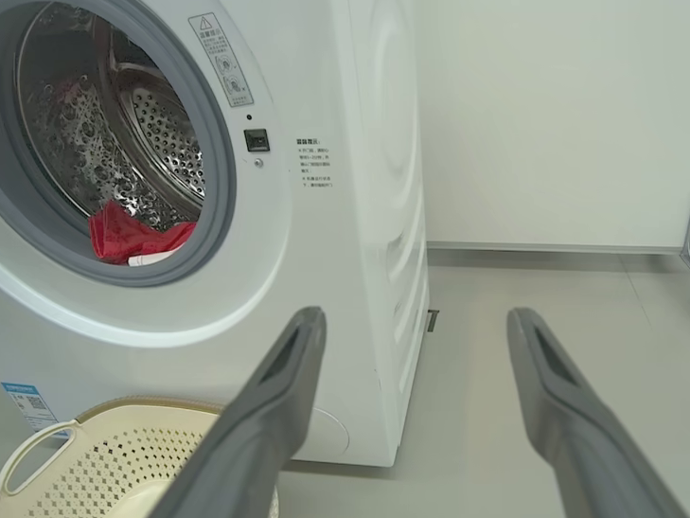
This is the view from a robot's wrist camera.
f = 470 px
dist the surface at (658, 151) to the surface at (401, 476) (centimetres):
81.7
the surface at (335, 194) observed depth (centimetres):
45.3
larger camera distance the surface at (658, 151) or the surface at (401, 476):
surface at (658, 151)
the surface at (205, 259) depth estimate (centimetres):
54.3
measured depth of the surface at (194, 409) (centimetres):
62.2
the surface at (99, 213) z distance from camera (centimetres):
66.2
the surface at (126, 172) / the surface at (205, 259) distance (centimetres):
25.9
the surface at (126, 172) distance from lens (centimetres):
71.4
